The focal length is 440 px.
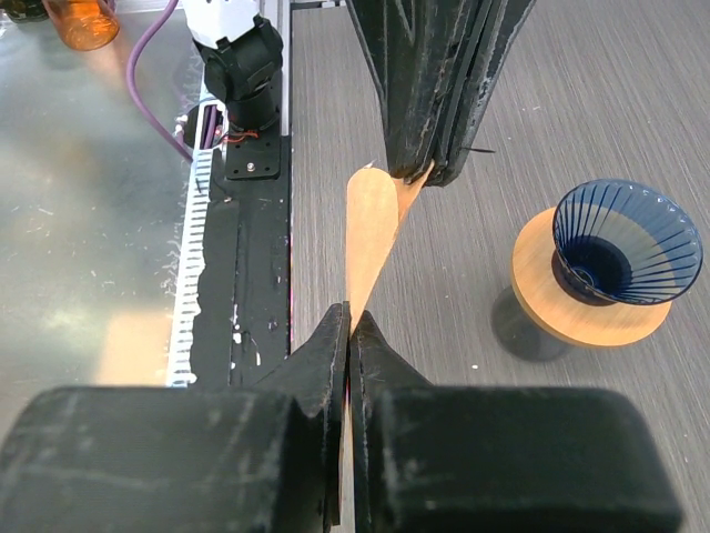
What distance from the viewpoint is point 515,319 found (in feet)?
1.519

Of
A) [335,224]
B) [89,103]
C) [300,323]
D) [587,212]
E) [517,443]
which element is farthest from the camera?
[89,103]

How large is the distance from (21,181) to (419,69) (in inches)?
25.48

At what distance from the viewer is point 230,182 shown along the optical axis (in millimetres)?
551

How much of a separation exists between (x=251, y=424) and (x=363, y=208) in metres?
0.106

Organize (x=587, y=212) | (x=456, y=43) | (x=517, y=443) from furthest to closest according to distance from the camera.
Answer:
(x=587, y=212) → (x=456, y=43) → (x=517, y=443)

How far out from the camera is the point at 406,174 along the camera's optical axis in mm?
134

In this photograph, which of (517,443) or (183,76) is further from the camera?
(183,76)

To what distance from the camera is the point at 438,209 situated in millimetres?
524

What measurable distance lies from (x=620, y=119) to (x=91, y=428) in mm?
684

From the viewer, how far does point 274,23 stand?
67.9cm

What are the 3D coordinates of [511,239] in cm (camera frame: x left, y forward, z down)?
(-18.0, 50.3, -3.1)

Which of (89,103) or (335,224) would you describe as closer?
(335,224)

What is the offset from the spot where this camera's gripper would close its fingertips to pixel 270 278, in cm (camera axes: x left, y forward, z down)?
(9.6, 34.6, -0.4)

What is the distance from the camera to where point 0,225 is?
54.0 centimetres

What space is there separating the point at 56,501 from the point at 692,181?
668mm

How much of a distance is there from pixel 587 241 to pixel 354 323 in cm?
28.7

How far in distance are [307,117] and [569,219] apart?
392 millimetres

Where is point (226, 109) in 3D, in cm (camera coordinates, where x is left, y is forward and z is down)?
(16.4, 54.8, -19.8)

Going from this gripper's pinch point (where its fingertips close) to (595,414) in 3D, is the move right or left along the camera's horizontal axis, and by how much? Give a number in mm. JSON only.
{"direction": "right", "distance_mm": 21}

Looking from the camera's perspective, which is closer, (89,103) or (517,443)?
(517,443)

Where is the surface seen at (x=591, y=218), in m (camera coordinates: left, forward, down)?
(-0.179, 0.328, -0.036)

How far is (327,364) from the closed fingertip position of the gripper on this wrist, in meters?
0.058

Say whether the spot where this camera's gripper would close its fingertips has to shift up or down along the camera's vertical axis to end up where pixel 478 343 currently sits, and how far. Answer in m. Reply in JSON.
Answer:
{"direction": "down", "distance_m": 0.063}

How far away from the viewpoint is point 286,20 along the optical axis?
68.1 centimetres

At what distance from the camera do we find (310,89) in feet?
2.021

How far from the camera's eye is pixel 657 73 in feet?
1.966
